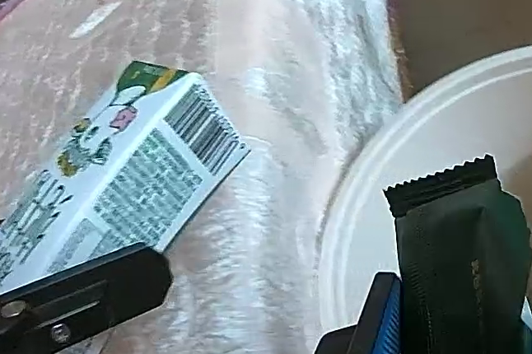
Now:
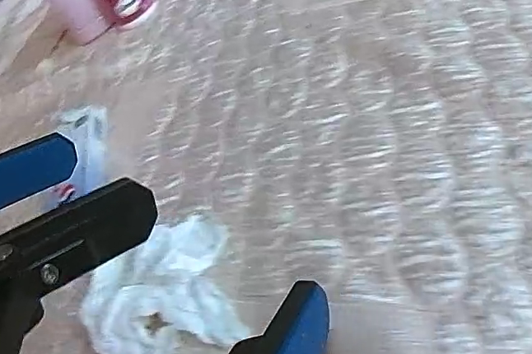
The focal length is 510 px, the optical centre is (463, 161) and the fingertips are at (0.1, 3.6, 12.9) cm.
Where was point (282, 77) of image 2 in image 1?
[44, 116]
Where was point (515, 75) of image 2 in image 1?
[175, 54]
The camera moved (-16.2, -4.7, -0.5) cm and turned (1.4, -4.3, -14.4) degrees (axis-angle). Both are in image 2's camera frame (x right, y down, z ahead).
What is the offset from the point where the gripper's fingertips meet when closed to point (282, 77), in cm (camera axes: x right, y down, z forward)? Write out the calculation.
In image 1: (44, 116)
Lens distortion: too large to triangulate
Estimated depth ≈ 32.3 cm
Right of the camera ≈ -12.1 cm
Down from the camera ≈ -5.6 cm
From the fingertips = (right, down, depth) - fingertips = (-12.1, -5.6, 32.3) - (0.1, 3.6, 12.9) = (-12.2, -9.2, 19.4) cm
Would closing now pinch that exact spot? no
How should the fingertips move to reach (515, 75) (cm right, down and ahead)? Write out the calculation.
In image 1: (175, 54)
Lens distortion: too large to triangulate
Estimated depth ≈ 28.7 cm
Right of the camera = (x - centre x) * depth / focal length = (515 - 463) * 28.7 / 510 = 2.9 cm
Down from the camera = (y - centre y) * depth / focal length = (75 - 161) * 28.7 / 510 = -4.8 cm
From the fingertips = (right, down, depth) - fingertips = (2.9, -4.8, 28.7) - (0.1, 3.6, 12.9) = (2.8, -8.4, 15.8) cm
Would closing now pinch that exact spot? no
